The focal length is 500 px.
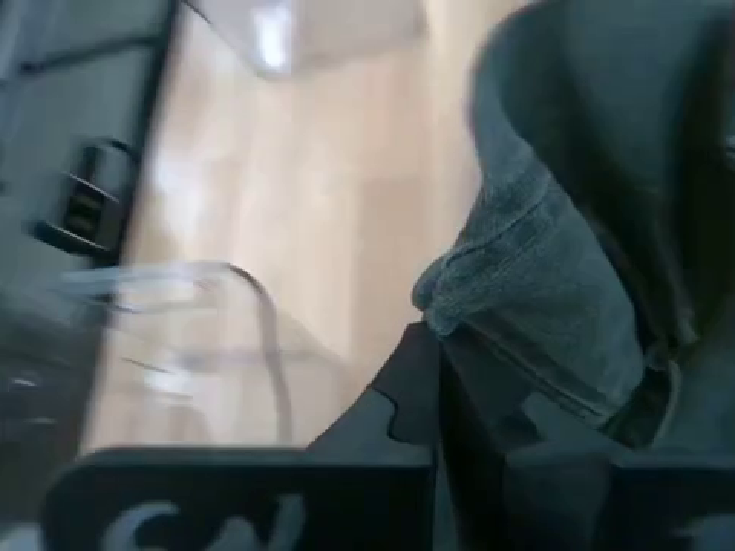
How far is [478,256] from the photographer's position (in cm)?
10.4

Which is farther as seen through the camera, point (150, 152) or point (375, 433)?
point (150, 152)

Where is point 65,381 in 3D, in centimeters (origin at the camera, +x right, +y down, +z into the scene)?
(-22.1, 7.8, 36.8)

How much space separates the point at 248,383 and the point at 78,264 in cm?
18.9

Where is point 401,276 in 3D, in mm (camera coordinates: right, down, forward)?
(21, 0, 302)

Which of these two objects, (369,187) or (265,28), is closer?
(369,187)

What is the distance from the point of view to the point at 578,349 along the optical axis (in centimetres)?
11.7

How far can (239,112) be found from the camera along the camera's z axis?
0.41 m

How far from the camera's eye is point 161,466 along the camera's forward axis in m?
0.03

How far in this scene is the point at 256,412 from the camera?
0.30 m

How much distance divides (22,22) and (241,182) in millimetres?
2978

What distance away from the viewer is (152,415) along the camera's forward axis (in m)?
0.33

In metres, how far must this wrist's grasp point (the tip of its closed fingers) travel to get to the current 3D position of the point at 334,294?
0.21

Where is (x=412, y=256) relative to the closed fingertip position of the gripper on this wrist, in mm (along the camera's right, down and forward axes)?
(13, -31, 196)

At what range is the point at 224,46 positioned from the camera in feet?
1.47

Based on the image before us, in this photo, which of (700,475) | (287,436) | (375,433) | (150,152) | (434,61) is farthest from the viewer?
(150,152)

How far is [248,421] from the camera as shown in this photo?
0.996 feet

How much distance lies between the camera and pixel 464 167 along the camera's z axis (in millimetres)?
316

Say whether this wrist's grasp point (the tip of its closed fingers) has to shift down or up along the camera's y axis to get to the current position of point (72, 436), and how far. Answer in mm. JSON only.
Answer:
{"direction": "down", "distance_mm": 93}

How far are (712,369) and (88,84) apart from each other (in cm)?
262.7

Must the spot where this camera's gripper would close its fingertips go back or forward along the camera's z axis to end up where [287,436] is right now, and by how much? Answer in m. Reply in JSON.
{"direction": "forward", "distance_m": 0.182}

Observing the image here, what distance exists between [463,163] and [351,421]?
0.28 meters

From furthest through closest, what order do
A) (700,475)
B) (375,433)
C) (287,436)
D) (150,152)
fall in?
1. (150,152)
2. (287,436)
3. (375,433)
4. (700,475)

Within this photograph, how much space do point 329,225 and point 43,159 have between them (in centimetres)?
230.3

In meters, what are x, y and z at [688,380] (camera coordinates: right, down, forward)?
(0.123, 0.040, 0.182)

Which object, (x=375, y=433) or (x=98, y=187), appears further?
(x=98, y=187)

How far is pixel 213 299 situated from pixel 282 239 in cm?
6.4
